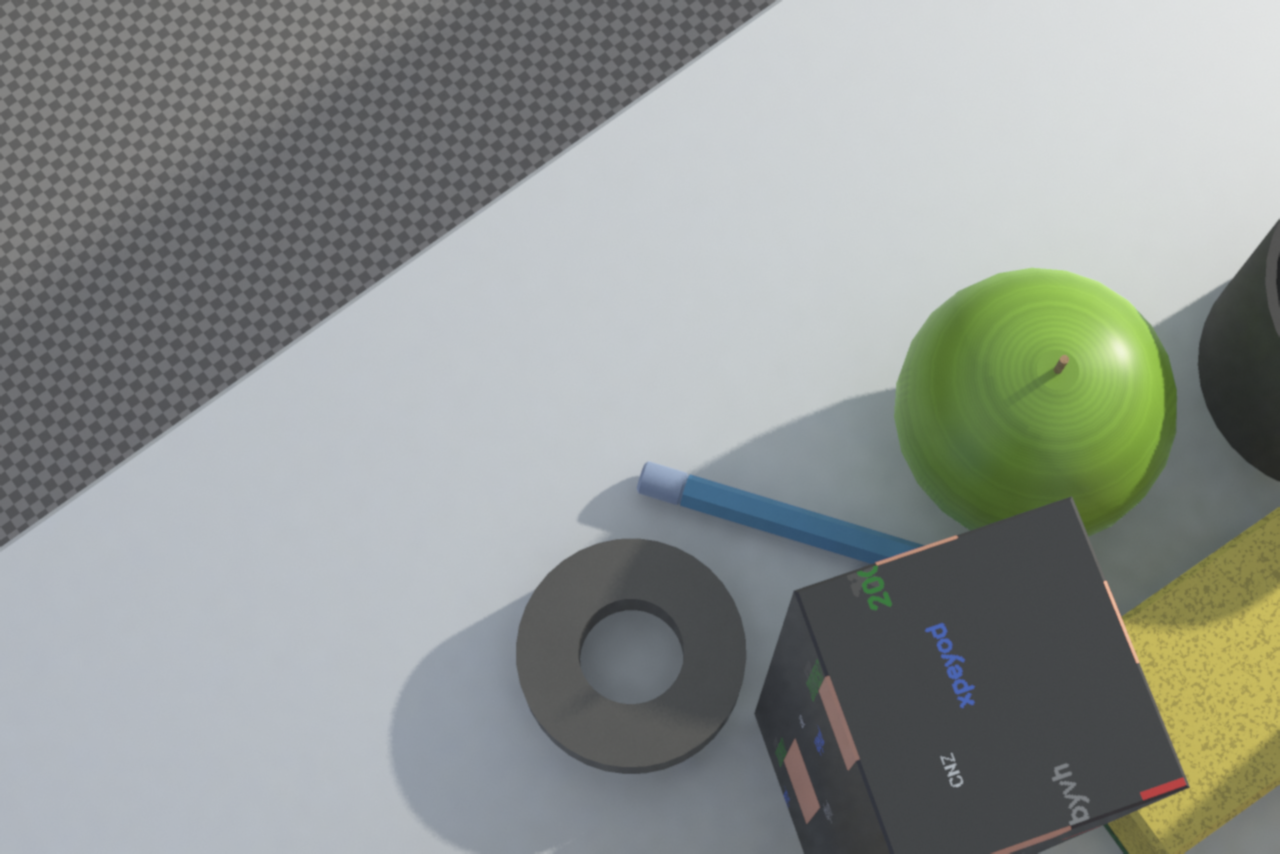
How much is the width of the roll of tape in mm?
=> about 69 millimeters
Compute the depth of the roll of tape in camera coordinates. In mm, please.
=> about 646 millimeters
